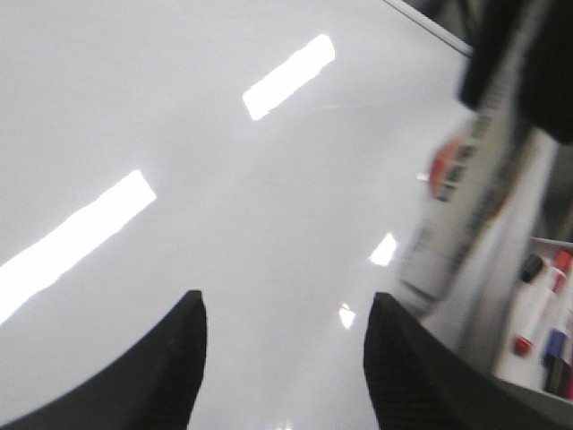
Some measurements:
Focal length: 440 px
The estimated depth of pixel (x=132, y=257) from the camera is 7.8 in.
Looking through the camera, pixel (x=195, y=151) is about 9.7 in away.
Looking through the camera, pixel (x=69, y=184) is about 8.2 in away.
